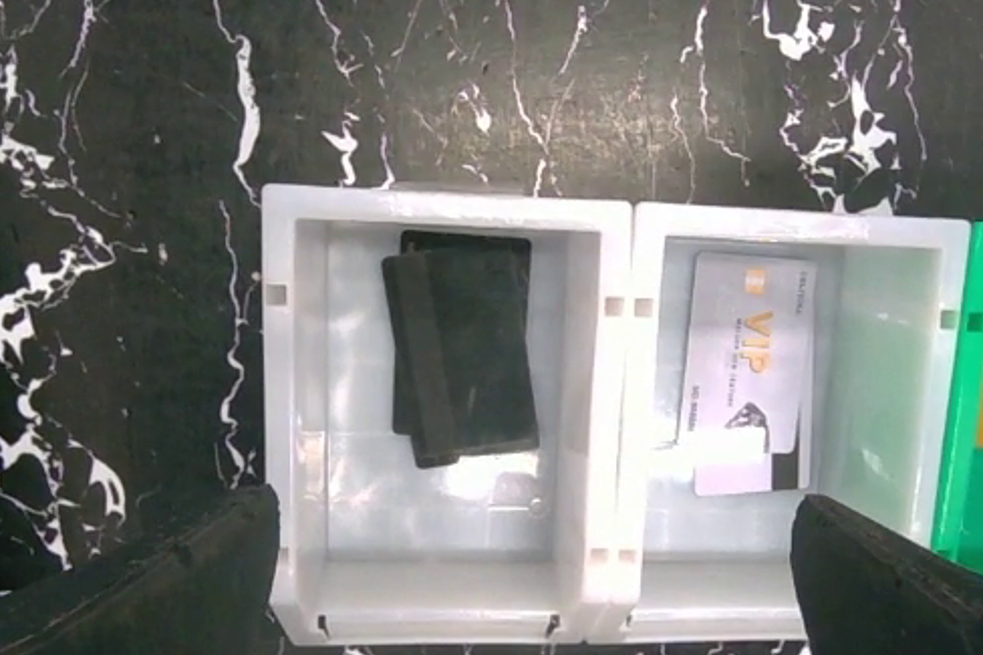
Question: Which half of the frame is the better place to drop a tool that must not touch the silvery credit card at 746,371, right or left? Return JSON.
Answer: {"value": "left"}

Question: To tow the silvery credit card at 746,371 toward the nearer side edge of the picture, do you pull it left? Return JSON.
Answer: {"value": "no"}

